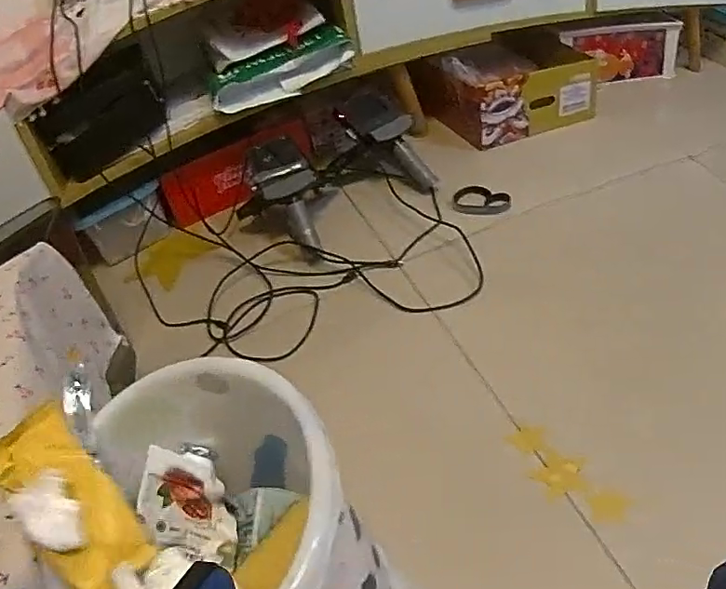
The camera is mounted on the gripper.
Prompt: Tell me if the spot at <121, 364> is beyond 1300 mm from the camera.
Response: Nope.

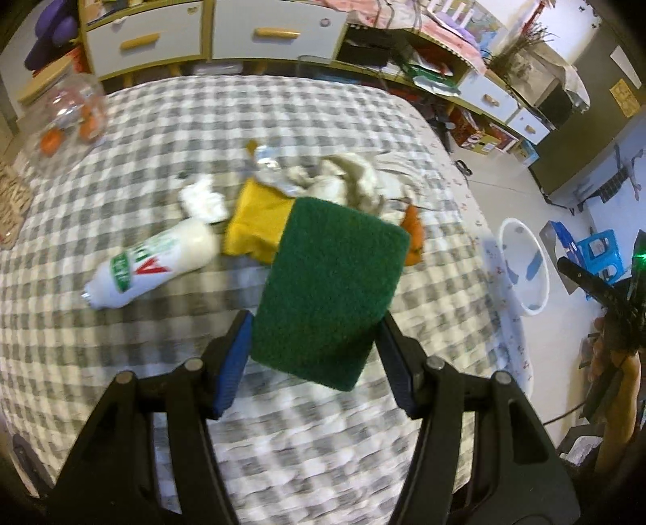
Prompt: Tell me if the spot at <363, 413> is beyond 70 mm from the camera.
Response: Yep.

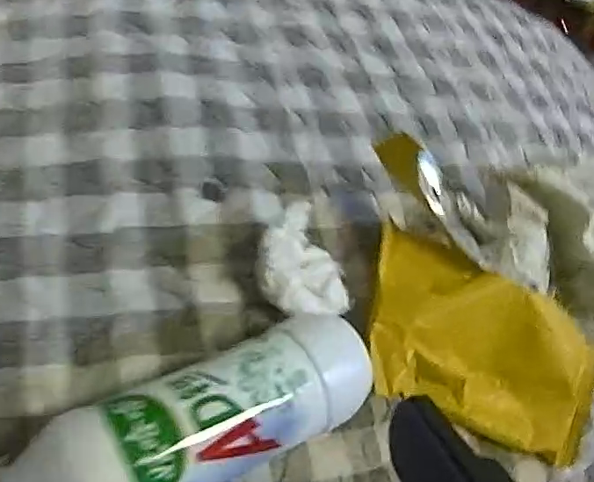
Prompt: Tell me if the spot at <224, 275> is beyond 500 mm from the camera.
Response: Nope.

